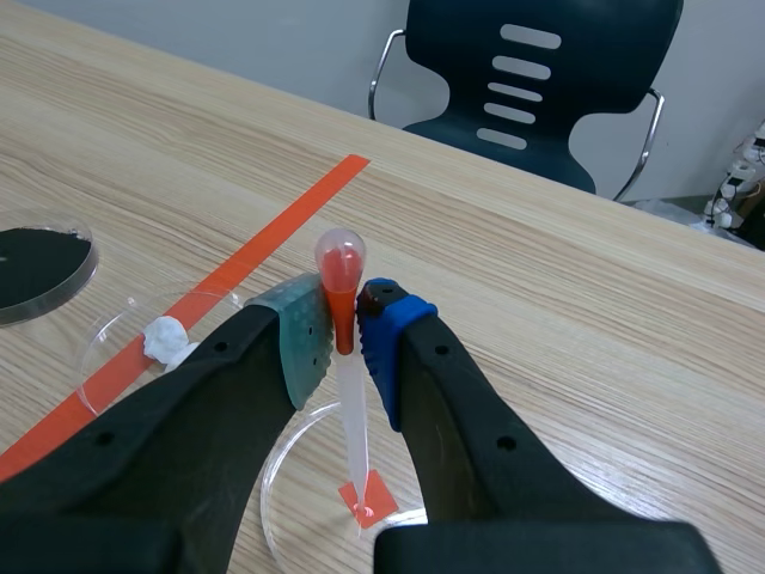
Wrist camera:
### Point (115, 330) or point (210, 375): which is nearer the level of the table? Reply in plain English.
It's point (115, 330).

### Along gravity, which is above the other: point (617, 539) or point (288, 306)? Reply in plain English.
Point (617, 539) is higher.

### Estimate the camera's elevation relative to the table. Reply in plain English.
The camera is at 8.6 in.

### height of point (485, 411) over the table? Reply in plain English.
It's 6.2 in up.

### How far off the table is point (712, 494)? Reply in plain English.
Its height is 0.0 in.

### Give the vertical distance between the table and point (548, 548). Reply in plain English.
Its height is 7.0 in.

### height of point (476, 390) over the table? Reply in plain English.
Its height is 6.1 in.

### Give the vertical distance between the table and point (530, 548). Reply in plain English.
Its height is 7.0 in.

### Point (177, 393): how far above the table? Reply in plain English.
Its height is 6.2 in.

